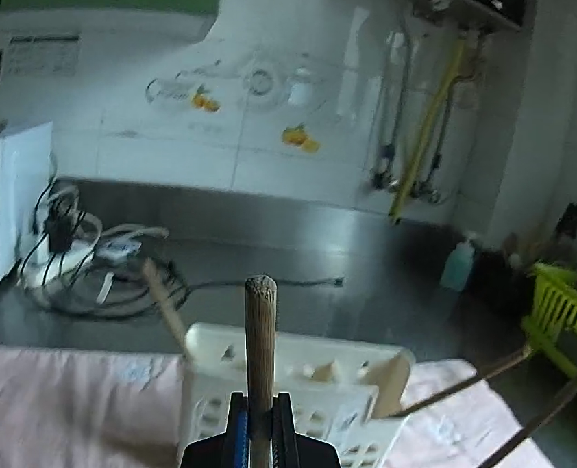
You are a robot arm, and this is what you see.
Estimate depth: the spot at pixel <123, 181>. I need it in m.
I'd say 0.928 m.
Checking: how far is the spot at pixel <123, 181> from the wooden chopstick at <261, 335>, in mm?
916 mm
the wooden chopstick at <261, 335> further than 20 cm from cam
No
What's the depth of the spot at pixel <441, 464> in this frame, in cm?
40.8 cm, roughly.
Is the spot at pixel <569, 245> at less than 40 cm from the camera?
No
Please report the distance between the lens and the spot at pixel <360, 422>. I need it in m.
That's 0.307 m.
